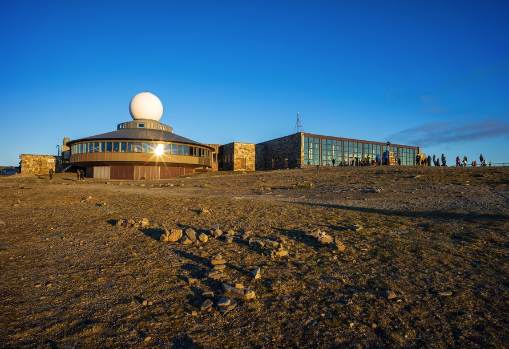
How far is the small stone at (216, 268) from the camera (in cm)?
476.6
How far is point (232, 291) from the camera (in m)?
4.141
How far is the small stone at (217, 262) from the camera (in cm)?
518.8
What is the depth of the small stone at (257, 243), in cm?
616.8
